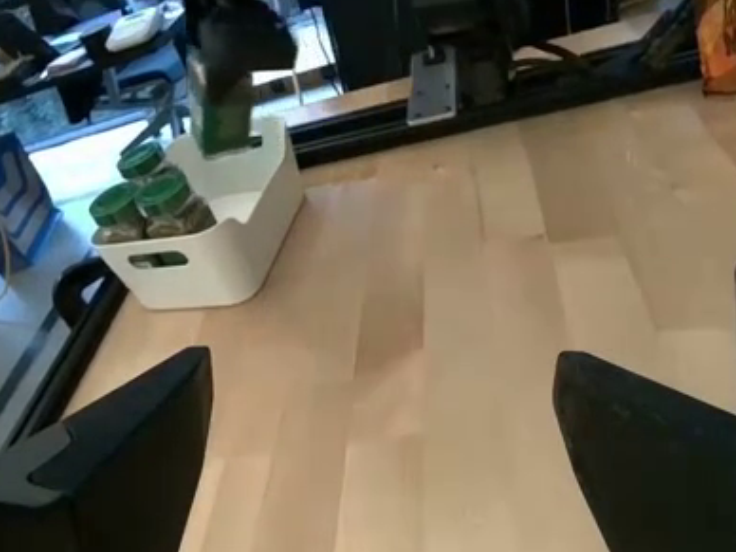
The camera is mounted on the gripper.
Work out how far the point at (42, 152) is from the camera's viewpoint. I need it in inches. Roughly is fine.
~133 inches.

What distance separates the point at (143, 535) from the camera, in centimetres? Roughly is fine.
~7 centimetres.

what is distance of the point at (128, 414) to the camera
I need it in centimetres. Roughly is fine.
~8 centimetres.

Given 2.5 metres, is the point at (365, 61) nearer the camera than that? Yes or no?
Yes.

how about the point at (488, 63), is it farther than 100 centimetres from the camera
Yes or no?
No.

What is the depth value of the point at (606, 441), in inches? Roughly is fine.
~4 inches.

